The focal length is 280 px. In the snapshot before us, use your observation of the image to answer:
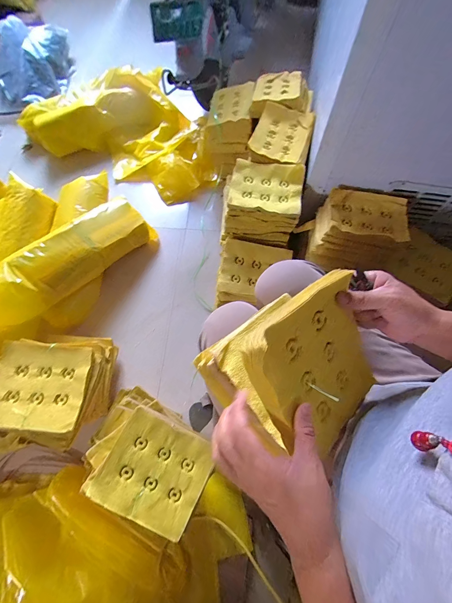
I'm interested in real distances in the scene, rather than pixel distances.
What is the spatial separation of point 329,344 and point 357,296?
6.9cm

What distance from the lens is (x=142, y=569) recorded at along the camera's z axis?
60.6 cm

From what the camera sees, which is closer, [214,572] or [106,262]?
[214,572]

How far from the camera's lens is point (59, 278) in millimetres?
787

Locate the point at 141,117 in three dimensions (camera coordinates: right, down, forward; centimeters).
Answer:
(-37.8, -82.6, 123.5)

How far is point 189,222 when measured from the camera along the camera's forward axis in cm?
107.4

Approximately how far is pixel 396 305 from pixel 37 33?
208.7cm

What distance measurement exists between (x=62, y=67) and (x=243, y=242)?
157.4 centimetres

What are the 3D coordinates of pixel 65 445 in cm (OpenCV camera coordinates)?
(-31.7, 28.5, 54.5)

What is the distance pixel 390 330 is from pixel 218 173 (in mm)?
949

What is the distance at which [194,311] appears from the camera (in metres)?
0.903

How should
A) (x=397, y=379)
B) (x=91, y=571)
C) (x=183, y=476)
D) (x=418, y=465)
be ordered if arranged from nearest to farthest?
1. (x=418, y=465)
2. (x=397, y=379)
3. (x=183, y=476)
4. (x=91, y=571)

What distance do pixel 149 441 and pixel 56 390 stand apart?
235mm

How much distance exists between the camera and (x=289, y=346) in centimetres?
30.6

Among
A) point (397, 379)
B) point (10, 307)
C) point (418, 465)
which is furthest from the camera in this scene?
point (10, 307)

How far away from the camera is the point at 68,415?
0.567 metres

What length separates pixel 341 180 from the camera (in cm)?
77.3

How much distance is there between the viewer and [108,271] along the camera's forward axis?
916mm

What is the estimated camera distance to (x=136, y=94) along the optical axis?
1159 millimetres

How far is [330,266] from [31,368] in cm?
79.8

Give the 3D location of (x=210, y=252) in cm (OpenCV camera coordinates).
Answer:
(-5.7, -17.8, 100.9)

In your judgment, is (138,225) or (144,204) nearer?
(138,225)

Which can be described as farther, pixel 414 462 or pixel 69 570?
pixel 69 570
